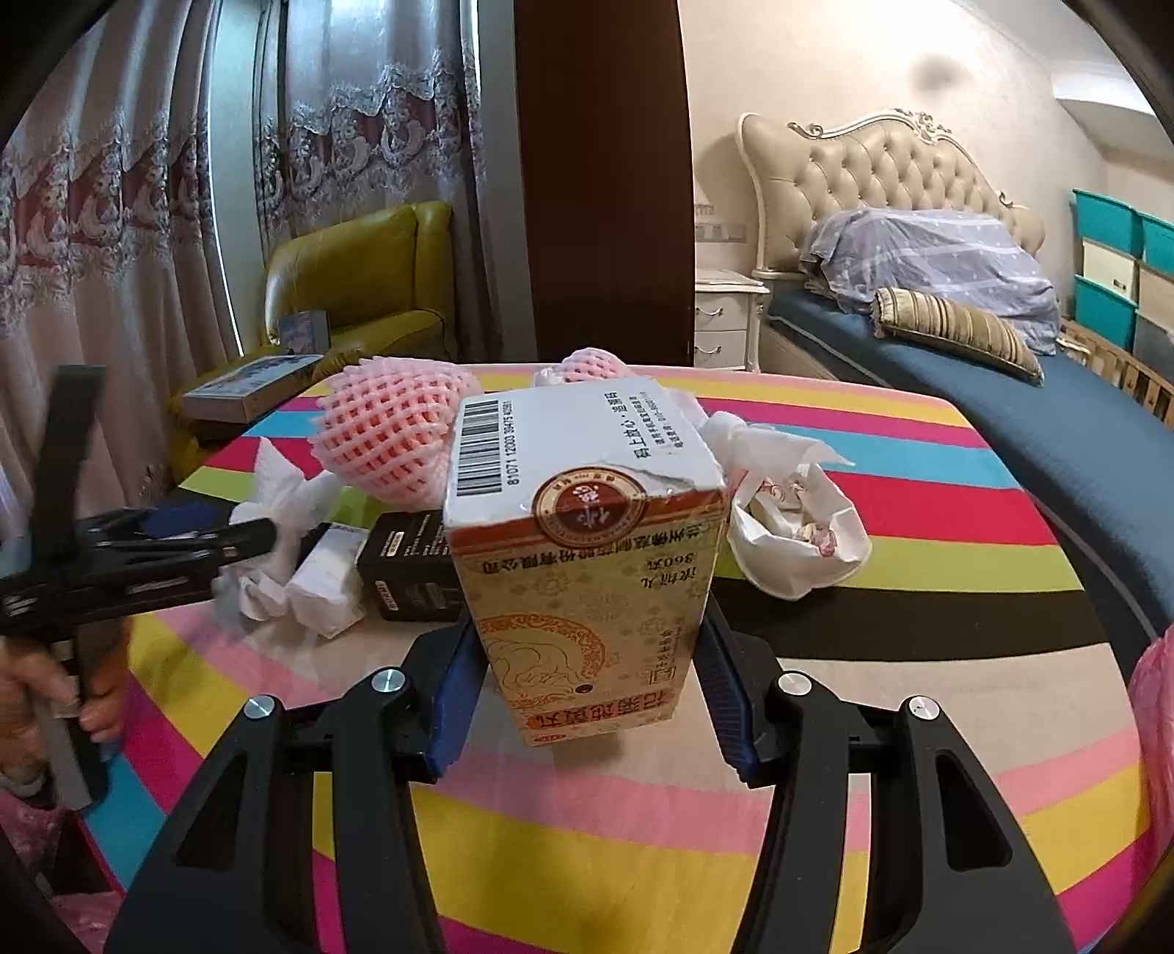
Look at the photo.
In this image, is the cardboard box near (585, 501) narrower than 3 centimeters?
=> No.
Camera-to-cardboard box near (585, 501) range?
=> It's roughly 7.4 centimeters from the lens.
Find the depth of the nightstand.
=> Close to 148.5 centimeters.
